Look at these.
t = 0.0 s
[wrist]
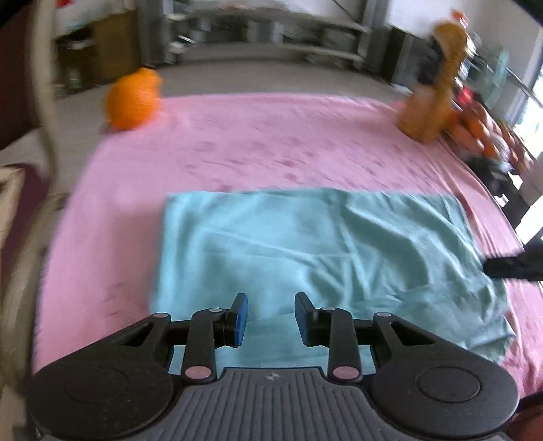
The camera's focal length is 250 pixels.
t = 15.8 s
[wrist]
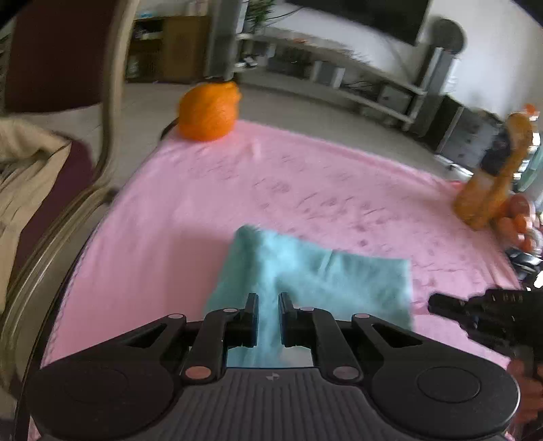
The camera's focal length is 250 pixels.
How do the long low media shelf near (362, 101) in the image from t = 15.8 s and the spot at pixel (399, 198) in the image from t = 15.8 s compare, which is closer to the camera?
the spot at pixel (399, 198) in the image from t = 15.8 s
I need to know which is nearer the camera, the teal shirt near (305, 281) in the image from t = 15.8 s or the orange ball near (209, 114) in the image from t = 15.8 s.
The teal shirt, it seems.
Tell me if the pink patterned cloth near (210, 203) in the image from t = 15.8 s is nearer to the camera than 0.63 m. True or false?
True.
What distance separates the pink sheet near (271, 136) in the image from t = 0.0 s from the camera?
I'd estimate 0.350 m.
